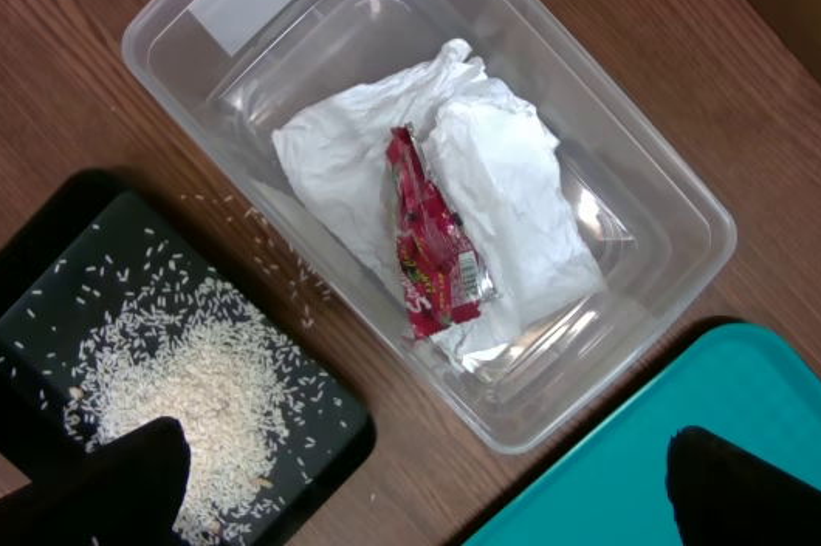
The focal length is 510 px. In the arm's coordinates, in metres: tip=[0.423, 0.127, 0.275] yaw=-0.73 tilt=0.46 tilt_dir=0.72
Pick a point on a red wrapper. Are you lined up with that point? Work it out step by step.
Red wrapper: at (445, 273)
Spot straight below the gripper: (409, 323)
Gap right in the image ~ 0.024 m
Gap up in the image ~ 0.032 m
Image right, in the arm's axes = (cos(yaw), sin(yaw)) = (cos(-0.73), sin(-0.73)) = (0.745, -0.667)
Image up, in the arm's axes = (-sin(yaw), cos(yaw)) = (0.667, 0.745)
Move = gap right * image right + gap up * image up = 0.024 * (0.745, -0.667) + 0.032 * (0.667, 0.745) = (0.039, 0.008) m
New position = tip + move = (0.423, 0.127) + (0.039, 0.008) = (0.462, 0.135) m
Length of the move = sqrt(0.039**2 + 0.008**2) = 0.040 m
Lined up (within 0.02 m)? 0.040 >= 0.02, so no
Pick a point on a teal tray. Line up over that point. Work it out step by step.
Teal tray: at (741, 389)
Spot straight below the gripper: (409, 323)
Gap right in the image ~ 0.256 m
Gap up in the image ~ -0.055 m
Image right, in the arm's axes = (cos(yaw), sin(yaw)) = (cos(-0.73), sin(-0.73)) = (0.745, -0.667)
Image up, in the arm's axes = (-sin(yaw), cos(yaw)) = (0.667, 0.745)
Move = gap right * image right + gap up * image up = 0.256 * (0.745, -0.667) + (-0.055) * (0.667, 0.745) = (0.154, -0.212) m
New position = tip + move = (0.423, 0.127) + (0.154, -0.212) = (0.577, -0.085) m
Length of the move = sqrt(0.154**2 + (-0.212)**2) = 0.262 m
Lined up already (within 0.02 m)? 0.262 >= 0.02, so no
